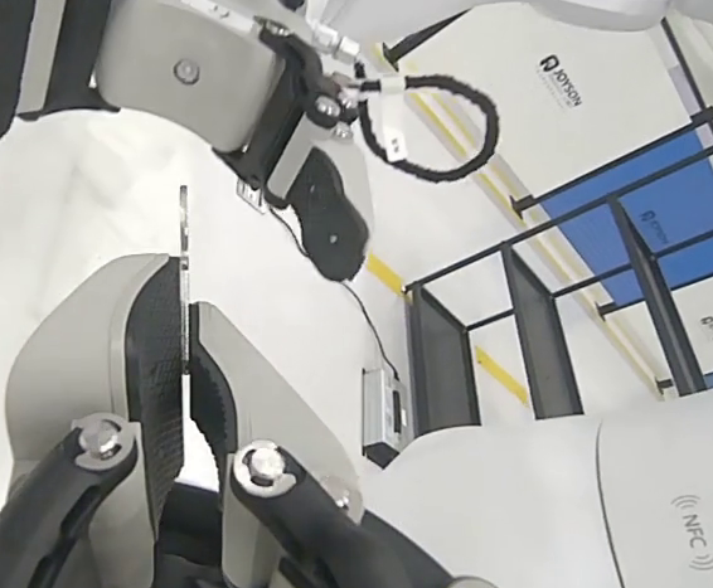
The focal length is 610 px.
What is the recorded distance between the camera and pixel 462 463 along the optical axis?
450 mm

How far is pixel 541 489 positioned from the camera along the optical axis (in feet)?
1.335

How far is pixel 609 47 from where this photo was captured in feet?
12.638

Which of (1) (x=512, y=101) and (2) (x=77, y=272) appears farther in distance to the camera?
(1) (x=512, y=101)

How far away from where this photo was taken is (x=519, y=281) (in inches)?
89.27

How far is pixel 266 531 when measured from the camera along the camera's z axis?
8.1 centimetres

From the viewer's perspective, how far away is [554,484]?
40.5 centimetres

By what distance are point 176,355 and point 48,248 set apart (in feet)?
0.734

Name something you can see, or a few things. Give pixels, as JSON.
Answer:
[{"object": "key", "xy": [184, 234]}]

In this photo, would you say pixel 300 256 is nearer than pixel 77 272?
No

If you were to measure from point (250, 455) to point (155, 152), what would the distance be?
0.376 meters

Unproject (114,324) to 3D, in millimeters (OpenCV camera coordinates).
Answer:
(-40, 5, 97)

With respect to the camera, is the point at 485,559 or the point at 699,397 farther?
the point at 699,397

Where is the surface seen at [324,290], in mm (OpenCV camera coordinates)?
(-104, -13, 2012)

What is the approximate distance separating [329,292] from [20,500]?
196.3 cm

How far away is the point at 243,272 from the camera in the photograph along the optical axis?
166.1 centimetres

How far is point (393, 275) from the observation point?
8.166ft

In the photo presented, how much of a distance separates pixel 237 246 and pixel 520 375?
2.048 m
